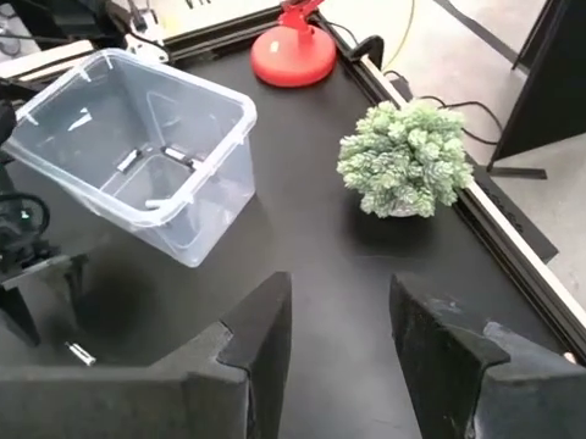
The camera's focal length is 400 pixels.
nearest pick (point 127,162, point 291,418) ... point 291,418
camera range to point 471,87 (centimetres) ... 191.6
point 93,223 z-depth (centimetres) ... 55.7
